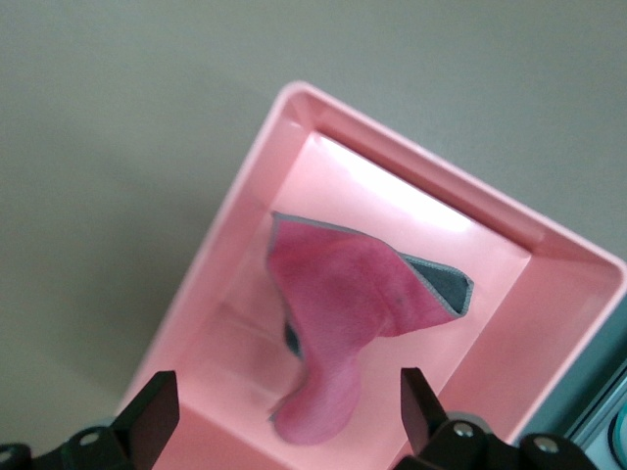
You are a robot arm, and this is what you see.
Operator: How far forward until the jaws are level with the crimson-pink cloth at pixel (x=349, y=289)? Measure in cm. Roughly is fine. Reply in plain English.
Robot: 15 centimeters ahead.
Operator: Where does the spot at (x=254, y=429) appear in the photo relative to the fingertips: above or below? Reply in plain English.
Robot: In the photo, the spot at (x=254, y=429) is below the fingertips.
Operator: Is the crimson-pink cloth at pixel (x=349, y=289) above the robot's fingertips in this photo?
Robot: Yes.
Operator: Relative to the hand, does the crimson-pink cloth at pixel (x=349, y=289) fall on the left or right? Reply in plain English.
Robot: Right.
